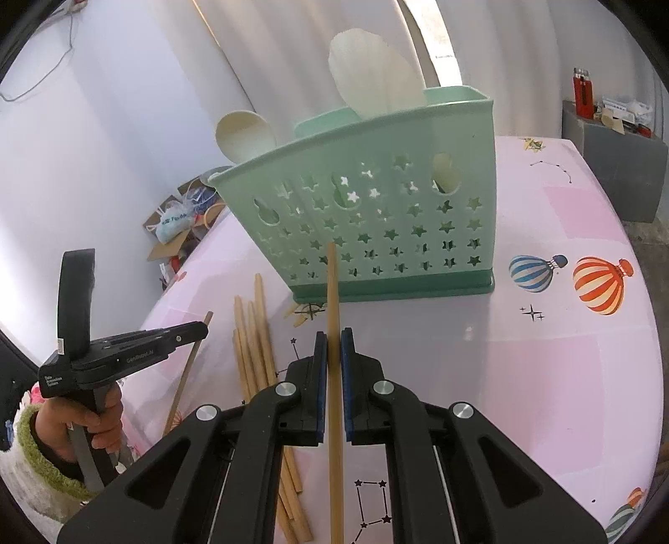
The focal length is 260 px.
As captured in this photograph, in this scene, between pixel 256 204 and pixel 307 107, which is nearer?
pixel 256 204

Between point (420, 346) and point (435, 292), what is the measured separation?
46mm

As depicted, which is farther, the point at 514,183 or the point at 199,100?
the point at 199,100

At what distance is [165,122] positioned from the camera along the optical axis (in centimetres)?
88.3

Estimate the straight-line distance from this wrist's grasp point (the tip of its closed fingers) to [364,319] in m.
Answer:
0.08

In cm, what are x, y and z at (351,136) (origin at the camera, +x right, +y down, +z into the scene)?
(1.0, -7.0, 11.5)

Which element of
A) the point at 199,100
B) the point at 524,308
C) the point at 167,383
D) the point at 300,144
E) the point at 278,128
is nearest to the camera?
the point at 300,144

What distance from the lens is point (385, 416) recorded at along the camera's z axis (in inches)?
2.58

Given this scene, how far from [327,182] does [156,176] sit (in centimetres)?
151.9

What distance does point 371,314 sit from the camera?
0.21 m

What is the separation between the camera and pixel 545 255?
0.17 metres

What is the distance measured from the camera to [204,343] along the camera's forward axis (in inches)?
10.33

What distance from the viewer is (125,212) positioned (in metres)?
1.02

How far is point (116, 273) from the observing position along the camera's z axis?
39.27 inches

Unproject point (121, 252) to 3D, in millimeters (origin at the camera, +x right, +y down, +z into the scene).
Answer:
(-1109, -129, 1016)

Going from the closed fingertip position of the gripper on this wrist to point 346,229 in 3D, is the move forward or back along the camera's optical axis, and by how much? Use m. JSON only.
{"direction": "forward", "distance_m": 0.039}

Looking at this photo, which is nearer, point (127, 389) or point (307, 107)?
point (127, 389)

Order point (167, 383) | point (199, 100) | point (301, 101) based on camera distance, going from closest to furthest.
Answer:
1. point (167, 383)
2. point (199, 100)
3. point (301, 101)

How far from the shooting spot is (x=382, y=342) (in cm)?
18.7

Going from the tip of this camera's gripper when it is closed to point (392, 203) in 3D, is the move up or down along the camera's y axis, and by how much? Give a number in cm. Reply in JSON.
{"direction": "up", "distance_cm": 7.9}

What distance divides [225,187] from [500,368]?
0.730 ft

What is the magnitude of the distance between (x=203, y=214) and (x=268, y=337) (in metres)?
1.04

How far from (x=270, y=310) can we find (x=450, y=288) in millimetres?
174

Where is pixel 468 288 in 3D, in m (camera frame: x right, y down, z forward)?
(0.107, 0.009, 0.181)

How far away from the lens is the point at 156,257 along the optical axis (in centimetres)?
104.0

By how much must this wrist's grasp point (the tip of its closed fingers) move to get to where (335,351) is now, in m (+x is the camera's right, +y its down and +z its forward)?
(0.001, -0.002, -0.014)
